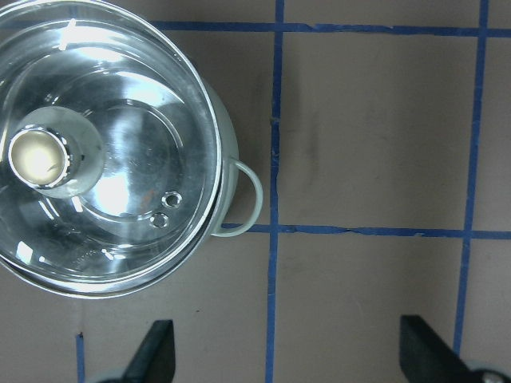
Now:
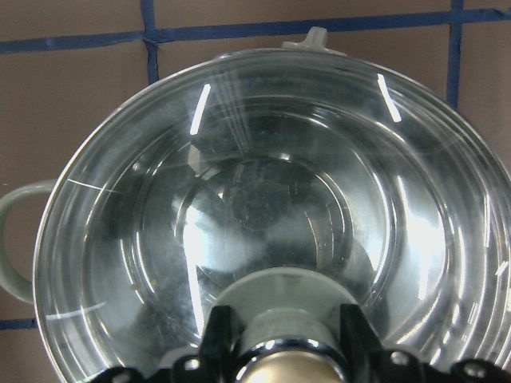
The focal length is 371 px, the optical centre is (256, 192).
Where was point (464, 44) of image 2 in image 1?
[284, 46]
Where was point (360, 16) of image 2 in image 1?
[212, 22]
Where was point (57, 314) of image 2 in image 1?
out of view
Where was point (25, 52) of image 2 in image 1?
out of view
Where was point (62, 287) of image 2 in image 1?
out of view
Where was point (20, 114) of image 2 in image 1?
out of view
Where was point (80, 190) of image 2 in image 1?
out of view
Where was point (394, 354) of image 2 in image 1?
on the gripper
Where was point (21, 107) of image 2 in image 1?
out of view
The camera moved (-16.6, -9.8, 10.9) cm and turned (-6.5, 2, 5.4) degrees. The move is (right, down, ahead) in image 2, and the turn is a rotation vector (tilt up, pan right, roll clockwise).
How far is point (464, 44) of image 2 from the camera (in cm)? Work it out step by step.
Same point in image 1: (284, 46)
Lens distortion: small
Corrected for the turn = (284, 46) rotated by (6.5, -2, -5.4) degrees = (256, -6)
Disparity in x = 256 - 464 = -208 px
Pixels from centre = 256 - 256 = 0 px
Depth = (focal length * move right - pixels from centre * move ahead) / disparity = (371 * (-16.6) - 0 * 10.9) / (-208) = (-6158.6 - 0) / (-208) = -6158.6 / (-208) = 29.6 cm
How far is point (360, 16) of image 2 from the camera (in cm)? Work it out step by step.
Same point in image 1: (212, 22)
Lens distortion: small
Corrected for the turn = (212, 22) rotated by (6.5, -2, -5.4) degrees = (177, -27)
Disparity in x = 177 - 360 = -183 px
Pixels from centre = 177 - 256 = -79 px
Depth = (focal length * move right - pixels from centre * move ahead) / disparity = (371 * (-16.6) - (-79) * 10.9) / (-183) = (-6158.6 - (-861.1)) / (-183) = -5297.5 / (-183) = 28.9 cm
